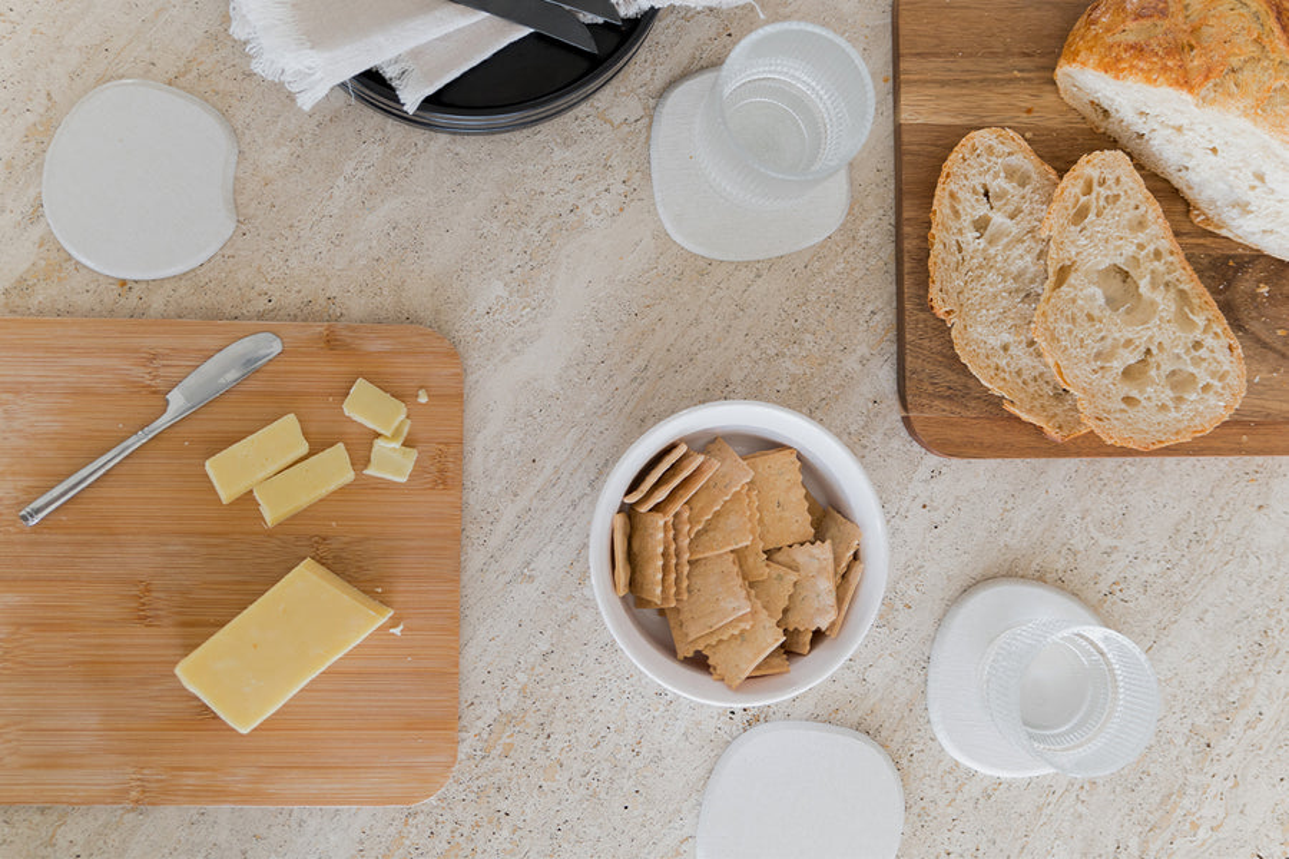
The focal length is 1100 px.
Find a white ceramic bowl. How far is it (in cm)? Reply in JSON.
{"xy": [822, 484], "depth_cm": 56.5}
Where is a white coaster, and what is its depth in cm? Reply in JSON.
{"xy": [141, 181], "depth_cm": 55.6}
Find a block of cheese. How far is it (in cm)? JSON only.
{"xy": [278, 644], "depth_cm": 52.2}
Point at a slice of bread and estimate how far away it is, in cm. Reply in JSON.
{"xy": [998, 272], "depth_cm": 56.4}
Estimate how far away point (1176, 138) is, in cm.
55.5
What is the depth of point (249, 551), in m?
0.55
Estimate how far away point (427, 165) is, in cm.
57.7
